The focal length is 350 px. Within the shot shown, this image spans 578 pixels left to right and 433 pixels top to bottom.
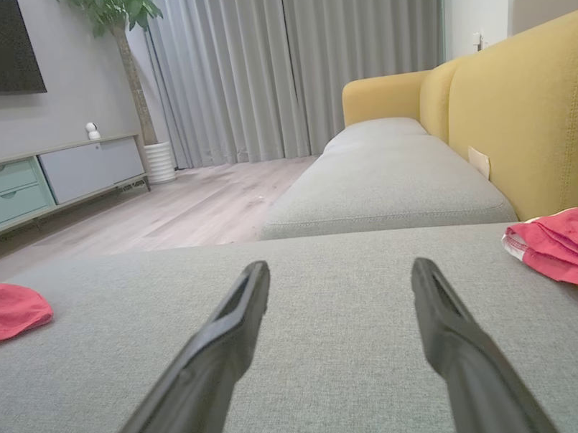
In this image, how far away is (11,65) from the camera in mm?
2550

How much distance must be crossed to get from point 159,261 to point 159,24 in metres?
4.200

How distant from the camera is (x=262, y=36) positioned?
379.8 centimetres

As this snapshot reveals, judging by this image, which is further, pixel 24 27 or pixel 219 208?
pixel 24 27

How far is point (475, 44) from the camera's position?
2145 mm

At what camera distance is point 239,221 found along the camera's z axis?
6.692ft

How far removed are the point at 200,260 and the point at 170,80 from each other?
13.631 ft

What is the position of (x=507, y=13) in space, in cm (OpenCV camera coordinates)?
(102.6, -96.1, 158.4)

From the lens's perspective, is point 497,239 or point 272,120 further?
point 272,120

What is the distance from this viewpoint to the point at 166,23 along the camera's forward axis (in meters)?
3.989

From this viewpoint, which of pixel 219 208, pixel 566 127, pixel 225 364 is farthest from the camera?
pixel 219 208

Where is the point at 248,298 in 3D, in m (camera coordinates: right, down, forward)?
(-0.010, 0.021, 0.091)

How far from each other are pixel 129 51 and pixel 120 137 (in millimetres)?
930

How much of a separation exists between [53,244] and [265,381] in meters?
2.382

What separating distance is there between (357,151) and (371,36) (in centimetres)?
280.6

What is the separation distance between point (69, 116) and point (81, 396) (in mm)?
3354

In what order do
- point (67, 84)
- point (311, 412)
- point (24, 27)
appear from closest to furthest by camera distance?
1. point (311, 412)
2. point (24, 27)
3. point (67, 84)

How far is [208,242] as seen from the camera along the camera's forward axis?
1.776m

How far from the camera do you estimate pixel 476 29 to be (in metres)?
2.148

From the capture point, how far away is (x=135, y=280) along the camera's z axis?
0.480m

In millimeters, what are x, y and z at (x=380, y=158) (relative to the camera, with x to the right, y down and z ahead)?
(294, -187, 1116)

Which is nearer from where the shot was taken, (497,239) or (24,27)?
(497,239)

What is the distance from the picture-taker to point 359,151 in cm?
128.4
